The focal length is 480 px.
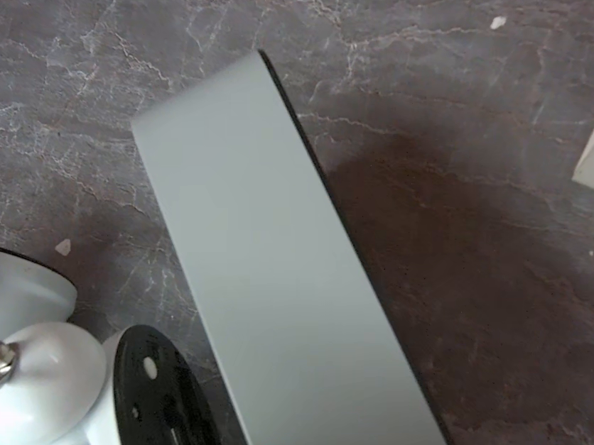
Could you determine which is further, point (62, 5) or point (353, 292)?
point (62, 5)

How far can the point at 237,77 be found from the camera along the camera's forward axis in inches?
5.37

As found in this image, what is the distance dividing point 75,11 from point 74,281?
0.497 ft

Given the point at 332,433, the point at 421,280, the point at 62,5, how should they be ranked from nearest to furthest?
the point at 332,433 → the point at 421,280 → the point at 62,5

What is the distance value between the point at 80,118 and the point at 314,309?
22.2 cm

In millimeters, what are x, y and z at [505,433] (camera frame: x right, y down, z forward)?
(86, 80, 181)

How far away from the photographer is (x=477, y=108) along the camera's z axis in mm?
225

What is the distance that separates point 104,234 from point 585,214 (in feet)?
0.755

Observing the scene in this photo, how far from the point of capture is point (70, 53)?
29.7 cm

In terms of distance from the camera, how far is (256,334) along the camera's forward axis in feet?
0.368

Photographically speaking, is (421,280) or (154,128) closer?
(154,128)

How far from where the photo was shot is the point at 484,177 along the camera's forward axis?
0.215 m

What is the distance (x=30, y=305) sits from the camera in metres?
0.193

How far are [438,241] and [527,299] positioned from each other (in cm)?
4.4

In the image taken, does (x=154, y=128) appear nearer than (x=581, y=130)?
Yes

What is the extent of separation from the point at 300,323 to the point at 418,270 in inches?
4.45

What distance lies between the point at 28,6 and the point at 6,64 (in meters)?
0.037

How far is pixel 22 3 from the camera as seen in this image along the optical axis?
318mm

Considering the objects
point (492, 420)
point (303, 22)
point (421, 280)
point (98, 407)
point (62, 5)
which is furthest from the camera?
point (62, 5)

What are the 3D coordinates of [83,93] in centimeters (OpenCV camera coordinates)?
(-11.7, -6.5, 28.7)

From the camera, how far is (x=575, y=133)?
210mm

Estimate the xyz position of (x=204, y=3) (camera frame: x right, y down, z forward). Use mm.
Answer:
(-49, -110, 283)

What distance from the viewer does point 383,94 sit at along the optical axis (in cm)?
24.0
